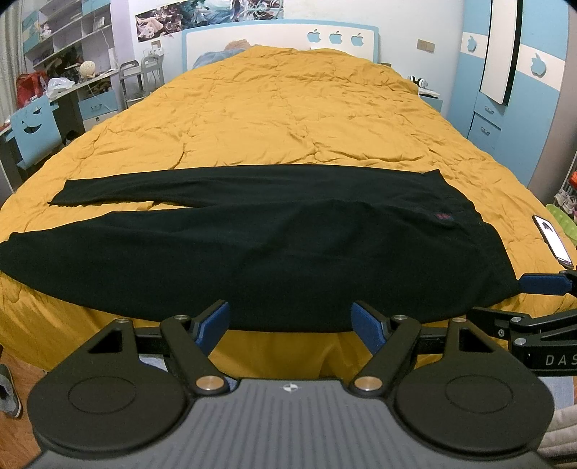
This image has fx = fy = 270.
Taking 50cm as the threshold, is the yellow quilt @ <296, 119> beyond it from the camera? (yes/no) yes
